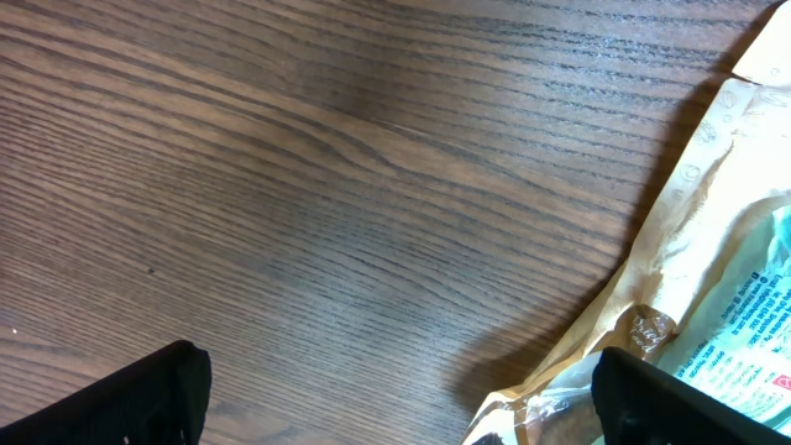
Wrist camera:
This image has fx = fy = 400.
1. How far forward until the jaws are level with the beige packet?
A) 3.1 inches
B) 1.2 inches
C) 1.9 inches
D) 5.1 inches
C
2. How far left or right should I steer the arm to line up with the beige packet?
A) left: 4.2 inches
B) right: 4.2 inches
B
